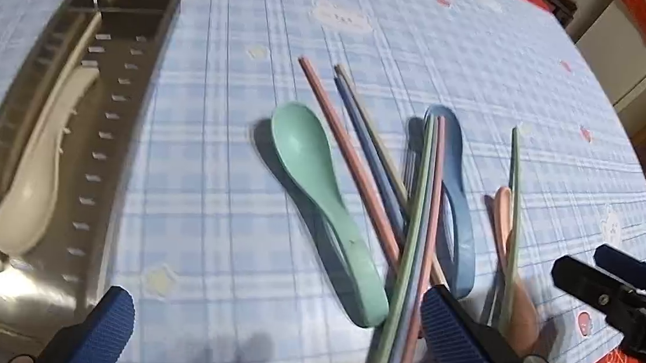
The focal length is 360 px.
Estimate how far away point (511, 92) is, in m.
0.34
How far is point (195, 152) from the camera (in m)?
0.23
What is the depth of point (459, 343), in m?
0.08
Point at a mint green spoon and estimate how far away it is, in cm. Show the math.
Position in the image: (299, 136)
Edges: (286, 103), (372, 327)
Size in the image = √((372 − 286)² + (327 − 103)²) = 240 px
Physical size ≈ 14.8 cm
Depth = focal length × physical size ÷ size in the image = 360 × 14.8 ÷ 240 = 22.2 cm
